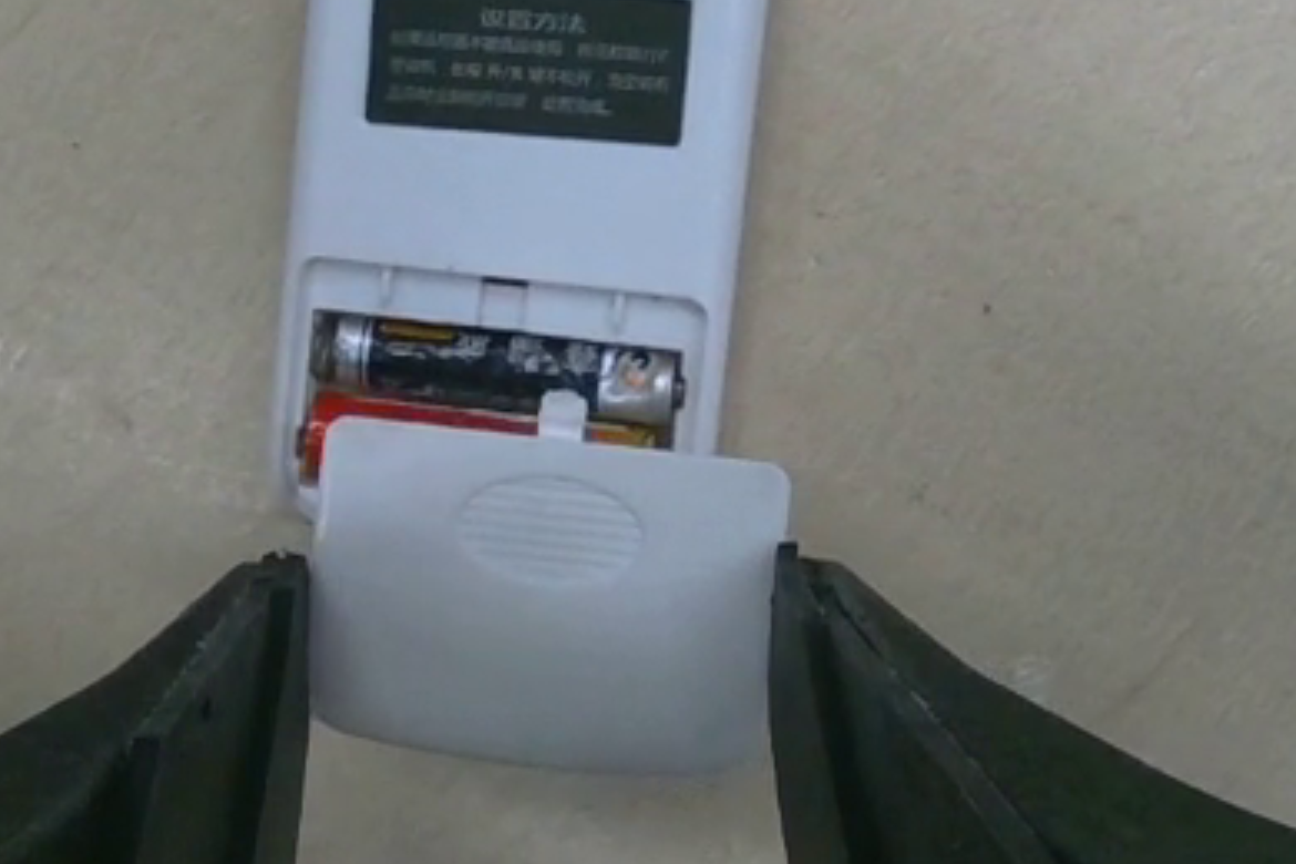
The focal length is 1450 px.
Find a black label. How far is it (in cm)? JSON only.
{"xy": [503, 58], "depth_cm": 16.7}
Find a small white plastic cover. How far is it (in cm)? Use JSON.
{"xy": [543, 569], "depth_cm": 15.0}
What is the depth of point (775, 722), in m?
0.154
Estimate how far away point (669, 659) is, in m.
0.151
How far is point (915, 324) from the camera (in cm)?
18.3
